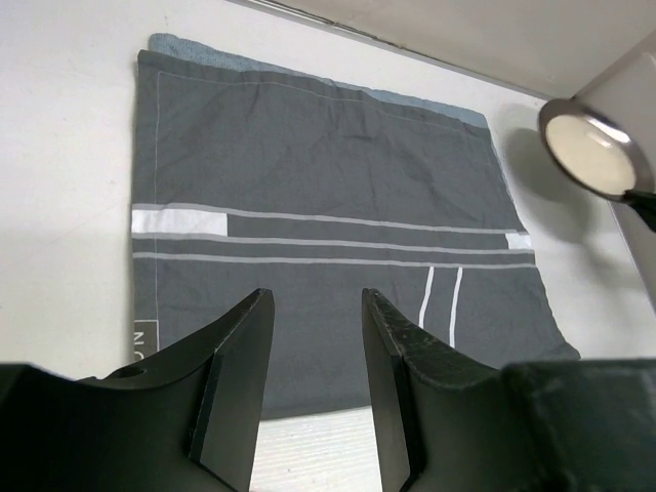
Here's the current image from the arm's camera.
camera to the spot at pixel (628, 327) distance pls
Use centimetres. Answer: around 64.6 centimetres
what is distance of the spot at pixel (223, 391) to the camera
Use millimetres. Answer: around 82 millimetres
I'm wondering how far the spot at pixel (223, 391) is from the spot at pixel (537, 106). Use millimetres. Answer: around 892 millimetres
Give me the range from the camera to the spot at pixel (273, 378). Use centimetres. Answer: around 37.1 centimetres
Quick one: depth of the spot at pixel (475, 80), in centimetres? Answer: around 72.4 centimetres
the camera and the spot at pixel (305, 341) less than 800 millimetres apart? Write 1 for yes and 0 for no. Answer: 1
